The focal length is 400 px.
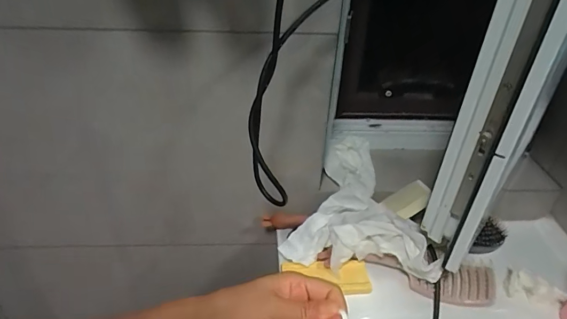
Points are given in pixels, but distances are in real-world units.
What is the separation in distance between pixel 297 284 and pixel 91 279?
560mm

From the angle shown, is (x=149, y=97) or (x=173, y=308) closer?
(x=173, y=308)

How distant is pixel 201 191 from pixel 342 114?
0.996ft

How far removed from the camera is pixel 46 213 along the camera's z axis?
2.269 feet

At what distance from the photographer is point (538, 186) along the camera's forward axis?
72.1cm

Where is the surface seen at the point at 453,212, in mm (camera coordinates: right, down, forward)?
(221, 68, 522)

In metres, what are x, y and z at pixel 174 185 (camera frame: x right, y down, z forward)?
(-0.183, 0.044, 0.672)

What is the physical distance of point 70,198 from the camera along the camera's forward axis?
0.682 metres

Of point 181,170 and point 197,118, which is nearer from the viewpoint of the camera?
point 197,118

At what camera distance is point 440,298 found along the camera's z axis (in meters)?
0.578

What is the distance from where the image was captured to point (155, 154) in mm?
631

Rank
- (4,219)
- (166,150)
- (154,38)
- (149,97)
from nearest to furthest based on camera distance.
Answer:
1. (154,38)
2. (149,97)
3. (166,150)
4. (4,219)

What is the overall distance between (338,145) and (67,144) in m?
0.444

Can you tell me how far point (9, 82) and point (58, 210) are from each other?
241 millimetres

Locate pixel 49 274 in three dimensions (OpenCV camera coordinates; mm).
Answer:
(-424, 209, 729)

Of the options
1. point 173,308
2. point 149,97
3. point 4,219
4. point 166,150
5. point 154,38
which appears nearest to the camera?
point 173,308

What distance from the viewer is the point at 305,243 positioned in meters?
0.625

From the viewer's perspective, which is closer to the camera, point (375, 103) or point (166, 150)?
point (166, 150)

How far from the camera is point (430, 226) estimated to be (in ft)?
1.818

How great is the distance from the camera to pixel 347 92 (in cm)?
76.2

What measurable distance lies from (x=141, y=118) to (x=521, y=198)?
25.24 inches

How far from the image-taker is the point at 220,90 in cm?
53.8

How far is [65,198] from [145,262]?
0.179 meters
